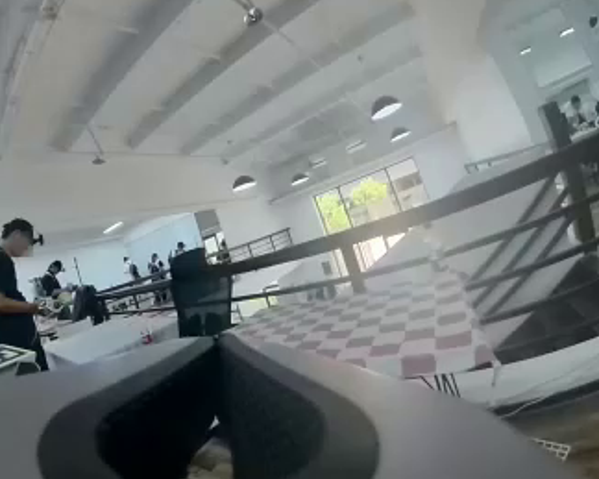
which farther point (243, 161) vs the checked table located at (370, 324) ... Point (243, 161).
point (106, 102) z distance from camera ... 3.15 m.
